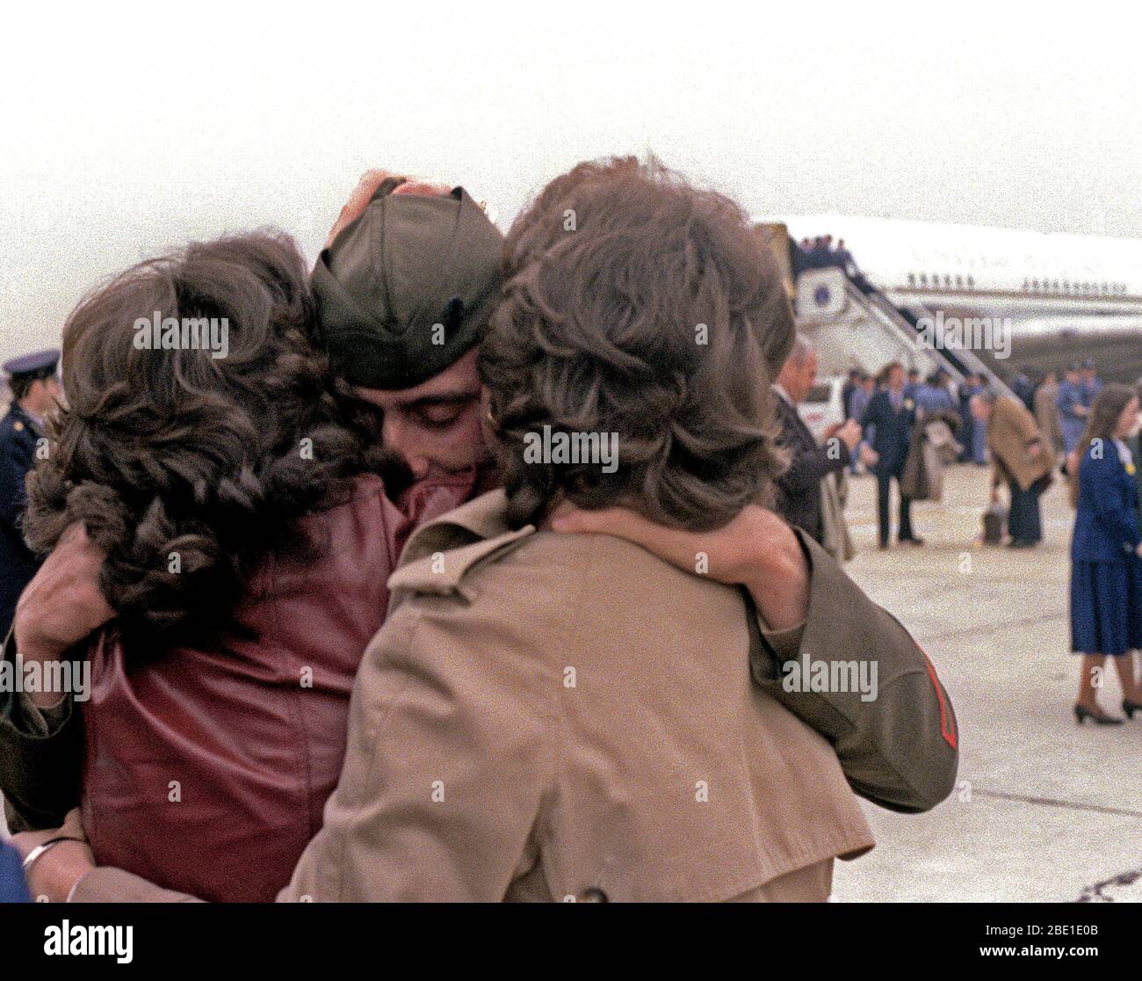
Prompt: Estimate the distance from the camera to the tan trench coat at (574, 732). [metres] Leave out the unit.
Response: 1.66

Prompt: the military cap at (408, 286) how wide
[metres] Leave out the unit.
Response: 0.16

